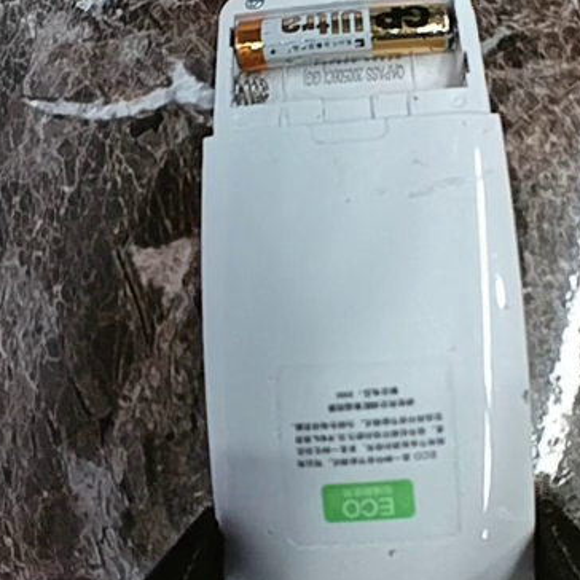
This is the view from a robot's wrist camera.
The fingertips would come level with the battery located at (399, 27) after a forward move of 5 cm.
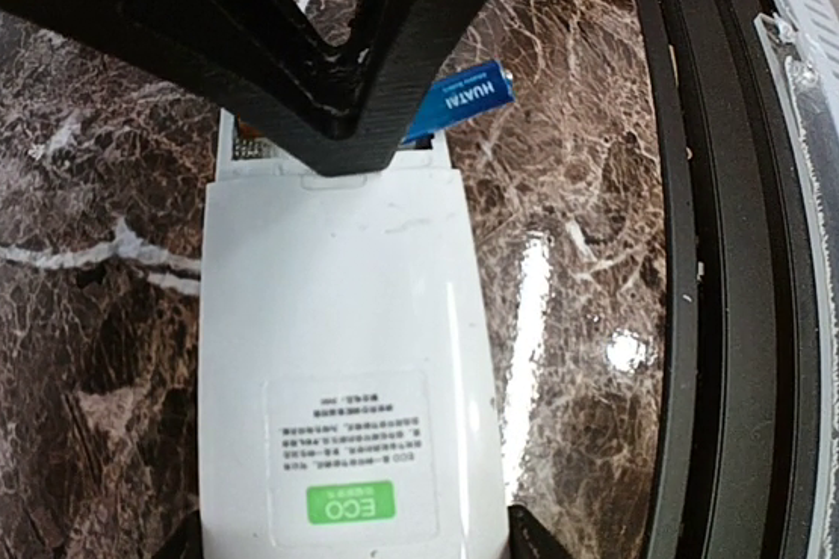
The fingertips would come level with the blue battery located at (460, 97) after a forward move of 4 cm.
